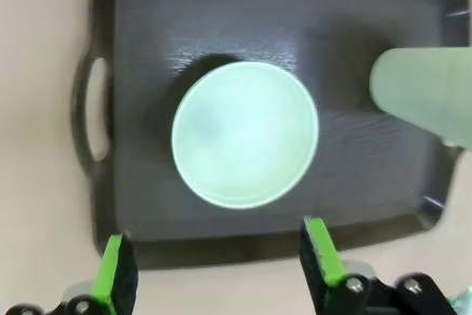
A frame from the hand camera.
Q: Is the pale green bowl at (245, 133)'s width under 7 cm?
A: No
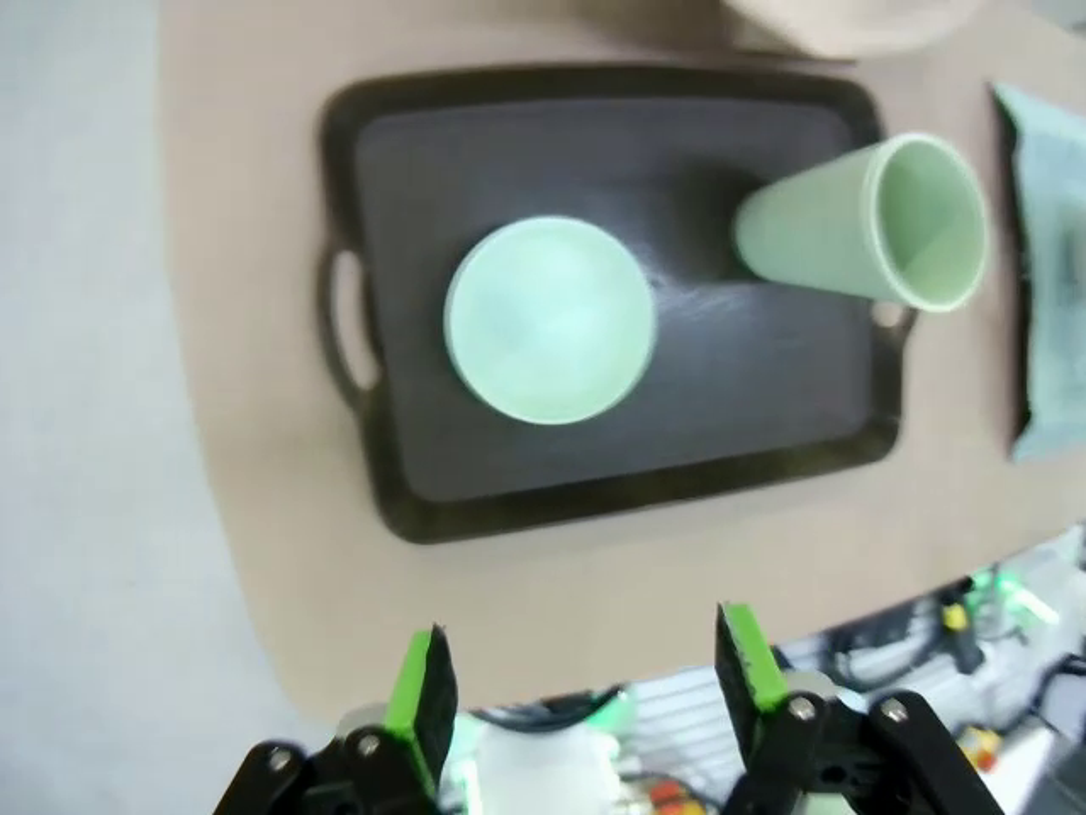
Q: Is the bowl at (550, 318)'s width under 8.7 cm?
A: No
